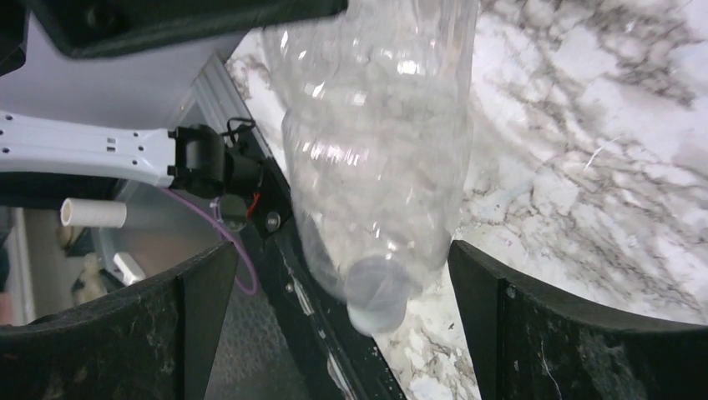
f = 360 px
### At what distance from the camera does the surface at (270, 313) appear, in cm? A rough figure will do. Reply in plain English.
It's roughly 53 centimetres from the lens.

### the depth at the surface at (334, 312), in cm? A rough figure will do. Reply in plain English.
Somewhere near 47 centimetres.

### What is the distance between the camera and the surface at (264, 102), in cm? A rough figure will do. Reply in plain English.
59 centimetres or so.

### Based on this photo, what's the distance between the surface at (270, 313) and the surface at (579, 117), in cm? A rough figure will do. Reply in plain English.
About 46 centimetres, straight-line.

### distance camera the surface at (579, 117)
I need it in cm. A rough figure will do. Reply in plain English.
It's 34 centimetres away.

### distance the surface at (334, 312) and the surface at (264, 102)
I need it in cm. A rough figure will do. Reply in plain English.
My estimate is 35 centimetres.

### Depth estimate for the surface at (48, 294), please. I need it in cm. A rough figure will do. Reply in plain English.
Approximately 205 centimetres.

### Tell me the distance from the viewpoint to the surface at (149, 383). I need it in cm. A rough figure will do. Reply in plain English.
Around 9 centimetres.

